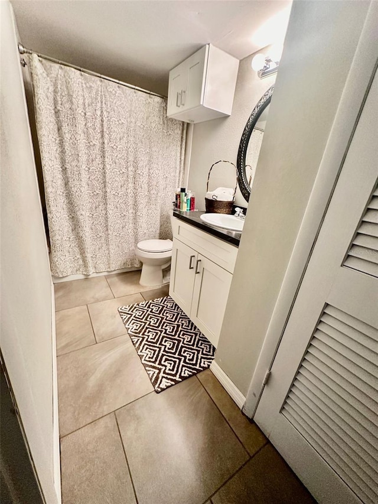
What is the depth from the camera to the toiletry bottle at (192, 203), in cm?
180.2
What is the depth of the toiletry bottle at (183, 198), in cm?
175.9
